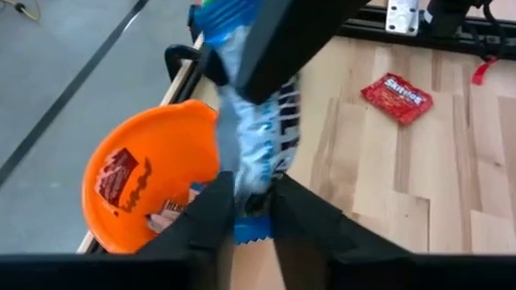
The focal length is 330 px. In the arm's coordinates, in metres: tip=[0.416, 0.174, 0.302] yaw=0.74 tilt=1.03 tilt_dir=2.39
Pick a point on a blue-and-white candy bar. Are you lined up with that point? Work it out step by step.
Blue-and-white candy bar: pixel (261, 136)
Where the gripper would land if lowered vertically: (251, 186)
Gap right in the image ~ 0.004 m
Gap up in the image ~ 0.004 m
Image right, in the arm's axes = (cos(yaw), sin(yaw)) = (cos(0.74), sin(0.74)) = (0.738, 0.674)
Image up, in the arm's axes = (-sin(yaw), cos(yaw)) = (-0.674, 0.738)
Move = gap right * image right + gap up * image up = 0.004 * (0.738, 0.674) + 0.004 * (-0.674, 0.738) = (0.000, 0.006) m
New position = tip + move = (0.416, 0.174) + (0.000, 0.006) = (0.416, 0.180) m
Length of the move = sqrt(0.000**2 + 0.006**2) = 0.006 m
Lined up (within 0.02 m)? 0.006 < 0.02, so yes
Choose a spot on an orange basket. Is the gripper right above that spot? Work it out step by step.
Orange basket: pixel (149, 177)
Where the gripper would land if lowered vertically: (251, 186)
Gap right in the image ~ -0.132 m
Gap up in the image ~ 0.152 m
Image right, in the arm's axes = (cos(yaw), sin(yaw)) = (cos(0.74), sin(0.74)) = (0.738, 0.674)
Image up, in the arm's axes = (-sin(yaw), cos(yaw)) = (-0.674, 0.738)
Move = gap right * image right + gap up * image up = -0.132 * (0.738, 0.674) + 0.152 * (-0.674, 0.738) = (-0.200, 0.023) m
New position = tip + move = (0.416, 0.174) + (-0.200, 0.023) = (0.216, 0.197) m
Length of the move = sqrt((-0.200)**2 + 0.023**2) = 0.201 m
Lined up (within 0.02 m)? 0.201 >= 0.02, so no
